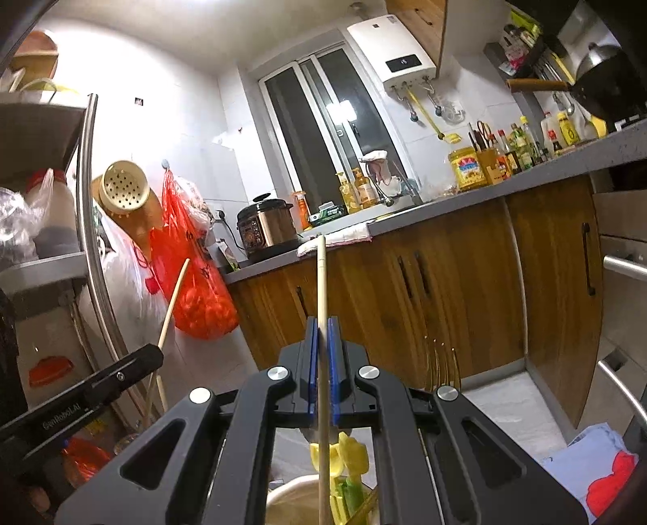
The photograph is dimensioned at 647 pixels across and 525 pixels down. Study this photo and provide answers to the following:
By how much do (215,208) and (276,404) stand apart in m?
1.281

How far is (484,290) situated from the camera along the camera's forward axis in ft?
2.452

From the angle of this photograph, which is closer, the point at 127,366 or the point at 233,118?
the point at 127,366

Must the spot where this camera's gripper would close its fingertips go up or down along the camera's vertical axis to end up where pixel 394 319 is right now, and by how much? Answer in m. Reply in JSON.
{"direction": "down", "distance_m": 0.164}

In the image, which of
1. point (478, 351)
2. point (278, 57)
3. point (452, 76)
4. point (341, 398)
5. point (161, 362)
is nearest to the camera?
point (341, 398)

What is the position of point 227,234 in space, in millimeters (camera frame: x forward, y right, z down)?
(1207, -473, -160)

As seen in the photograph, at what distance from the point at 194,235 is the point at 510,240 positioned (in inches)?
45.29

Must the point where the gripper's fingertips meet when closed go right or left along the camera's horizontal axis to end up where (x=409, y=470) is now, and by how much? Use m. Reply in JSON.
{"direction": "right", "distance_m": 0.020}

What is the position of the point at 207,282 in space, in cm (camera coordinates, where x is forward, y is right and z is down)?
(84.2, -41.3, 6.4)

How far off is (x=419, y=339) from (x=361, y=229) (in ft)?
1.518

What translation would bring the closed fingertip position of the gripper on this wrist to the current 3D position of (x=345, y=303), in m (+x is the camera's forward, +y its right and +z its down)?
(0.795, 0.094, 0.105)

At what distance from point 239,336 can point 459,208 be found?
1054 mm

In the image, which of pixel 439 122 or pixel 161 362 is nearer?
pixel 161 362

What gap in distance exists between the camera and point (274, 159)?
5.026 ft

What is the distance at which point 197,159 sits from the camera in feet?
3.673

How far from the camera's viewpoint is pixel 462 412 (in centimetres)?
5.5

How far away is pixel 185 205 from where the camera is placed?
0.865 meters

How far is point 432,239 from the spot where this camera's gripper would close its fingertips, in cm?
76.9

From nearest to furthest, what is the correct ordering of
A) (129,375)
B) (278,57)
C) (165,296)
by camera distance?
(129,375) < (165,296) < (278,57)

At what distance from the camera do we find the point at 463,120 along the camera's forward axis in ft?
3.538

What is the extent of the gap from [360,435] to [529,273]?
0.891 meters

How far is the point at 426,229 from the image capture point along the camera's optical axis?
786 mm

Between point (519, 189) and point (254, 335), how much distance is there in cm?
116.6

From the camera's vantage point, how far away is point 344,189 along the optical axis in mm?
1440

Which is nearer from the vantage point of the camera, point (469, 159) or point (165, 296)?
point (165, 296)

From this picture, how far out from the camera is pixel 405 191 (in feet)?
4.056

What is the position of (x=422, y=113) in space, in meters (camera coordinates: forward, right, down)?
(1.153, 0.589, -0.877)
